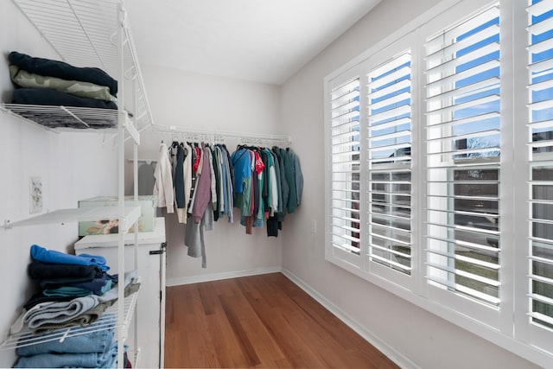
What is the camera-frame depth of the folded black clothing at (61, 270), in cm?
97.8
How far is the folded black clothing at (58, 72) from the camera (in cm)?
93.5
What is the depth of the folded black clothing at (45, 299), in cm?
92.2
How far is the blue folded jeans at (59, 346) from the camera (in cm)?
88.7
